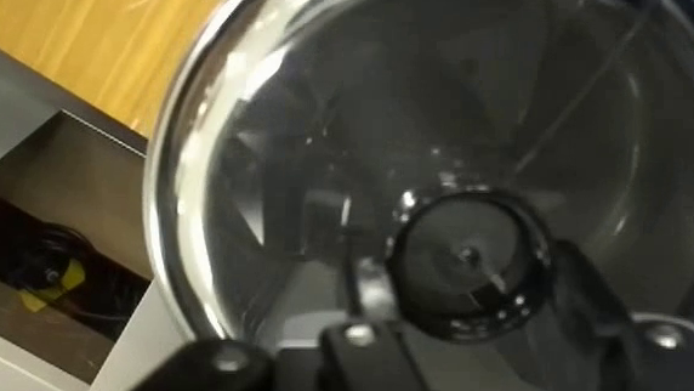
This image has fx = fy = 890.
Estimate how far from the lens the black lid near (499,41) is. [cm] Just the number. 16.0
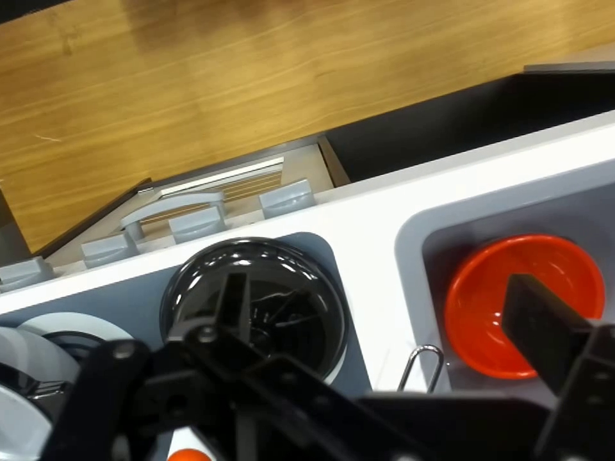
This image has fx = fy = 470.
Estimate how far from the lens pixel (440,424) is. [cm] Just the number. 8.9
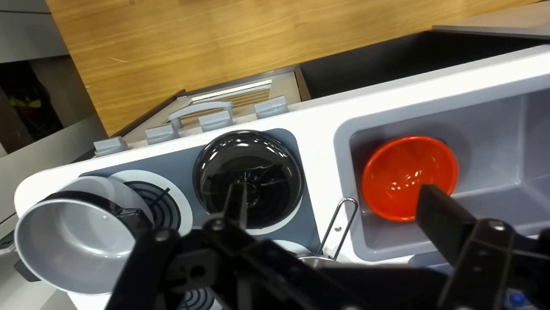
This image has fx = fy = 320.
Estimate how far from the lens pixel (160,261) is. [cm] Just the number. 9.5
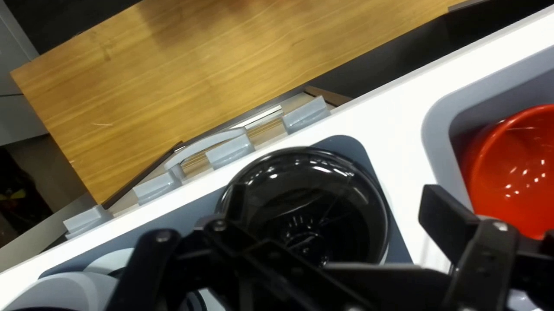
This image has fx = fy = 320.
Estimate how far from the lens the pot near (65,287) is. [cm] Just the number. 19.9
